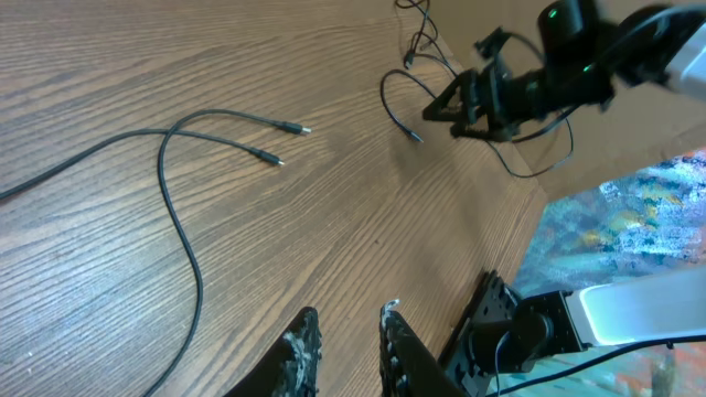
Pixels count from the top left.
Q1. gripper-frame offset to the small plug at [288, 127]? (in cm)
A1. Left by 8.4 cm, then down by 4.6 cm, then forward by 37.8 cm.

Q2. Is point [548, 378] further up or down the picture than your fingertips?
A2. Down.

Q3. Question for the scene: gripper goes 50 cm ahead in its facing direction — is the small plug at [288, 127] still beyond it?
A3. No.

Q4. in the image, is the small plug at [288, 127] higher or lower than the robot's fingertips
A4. Higher.

